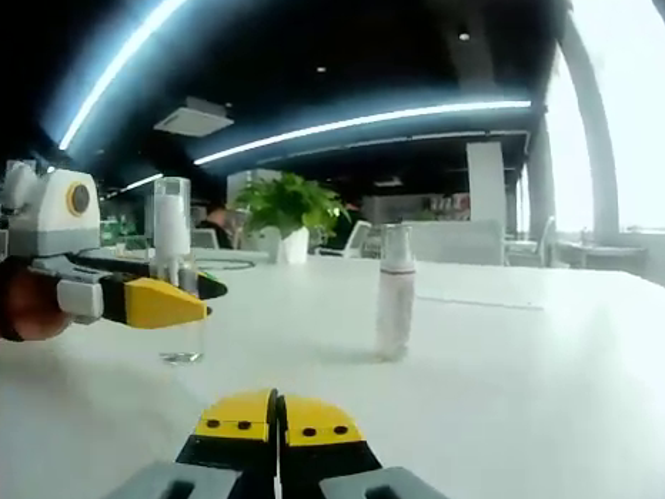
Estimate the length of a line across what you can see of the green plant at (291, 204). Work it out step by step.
True size ≈ 19.3 cm
Edge pixels: (289, 172), (293, 231)
Apparent size = √((293 - 289)² + (231 - 172)²) = 59 px
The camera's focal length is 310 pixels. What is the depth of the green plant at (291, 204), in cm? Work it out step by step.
Distance from the camera = focal length · true size / apparent size = 310 · 19.3 / 59 = 101.4 cm
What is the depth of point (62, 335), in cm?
27.3
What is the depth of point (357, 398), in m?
0.192
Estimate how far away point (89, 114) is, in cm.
335.9
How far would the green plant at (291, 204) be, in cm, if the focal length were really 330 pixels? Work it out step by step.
Distance from the camera = focal length · true size / apparent size = 330 · 19.3 / 59 = 107.9 cm
